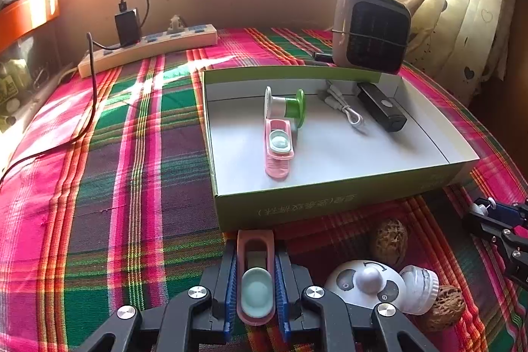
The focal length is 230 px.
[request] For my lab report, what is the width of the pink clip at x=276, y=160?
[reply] 1.8 cm
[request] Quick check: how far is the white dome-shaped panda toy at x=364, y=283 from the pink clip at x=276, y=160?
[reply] 9.2 cm
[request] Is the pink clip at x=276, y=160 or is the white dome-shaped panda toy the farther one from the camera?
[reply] The pink clip
